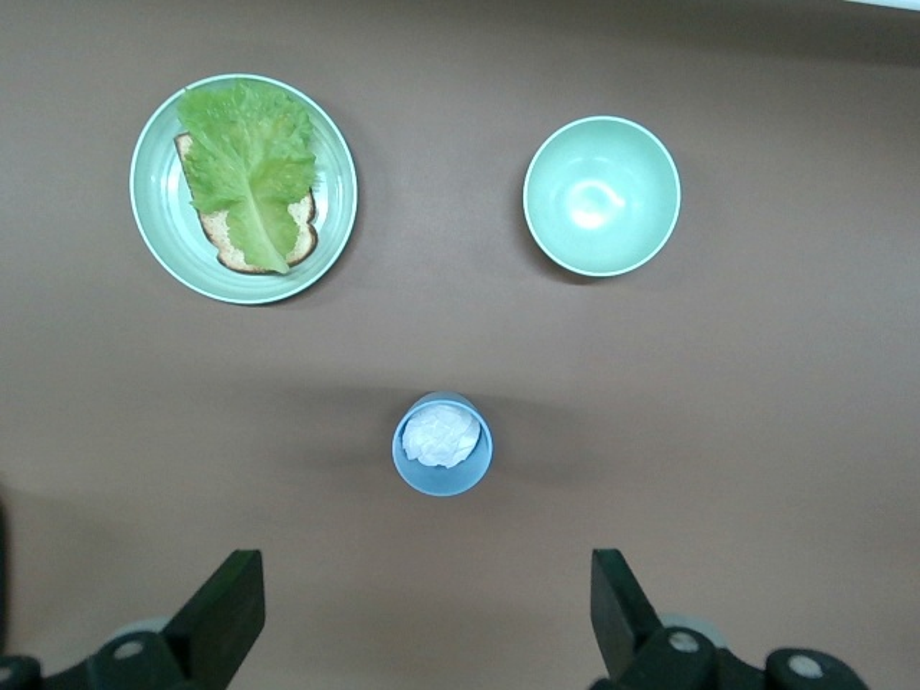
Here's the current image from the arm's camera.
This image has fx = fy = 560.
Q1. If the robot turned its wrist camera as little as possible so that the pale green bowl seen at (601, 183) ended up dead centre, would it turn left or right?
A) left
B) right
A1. B

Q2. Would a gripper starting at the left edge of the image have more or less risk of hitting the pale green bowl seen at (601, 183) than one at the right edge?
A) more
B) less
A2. B

